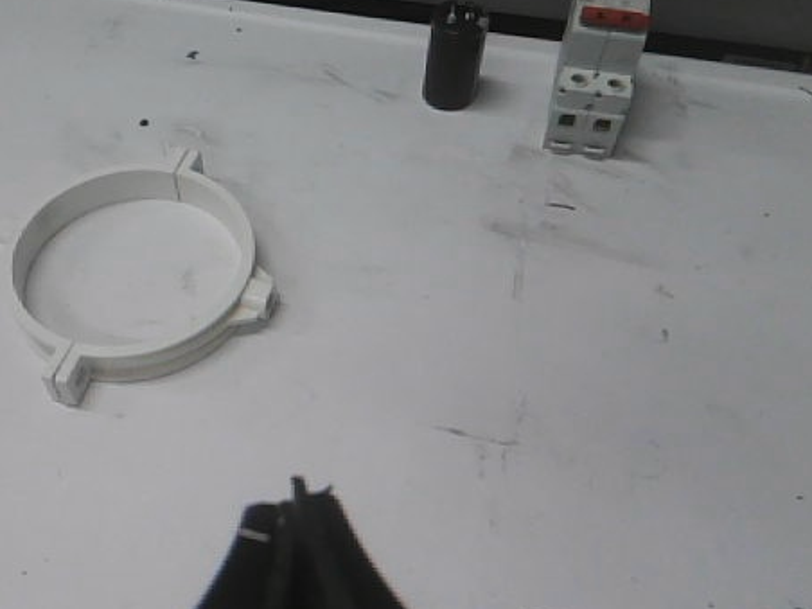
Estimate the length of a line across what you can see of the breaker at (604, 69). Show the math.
True span ≈ 3.7 cm
Endpoints: (560, 59), (633, 76)
Span in pixels = √((633 - 560)² + (76 - 59)²) = 75 px
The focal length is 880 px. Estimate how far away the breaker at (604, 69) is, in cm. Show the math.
Depth = focal length × true span / span in pixels = 880 × 3.7 / 75 = 43.4 cm
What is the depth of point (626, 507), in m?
0.358
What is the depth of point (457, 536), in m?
0.354
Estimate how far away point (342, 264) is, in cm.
43.9
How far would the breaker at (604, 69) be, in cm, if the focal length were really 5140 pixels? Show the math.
Depth = focal length × true span / span in pixels = 5140 × 3.7 / 75 = 253.6 cm
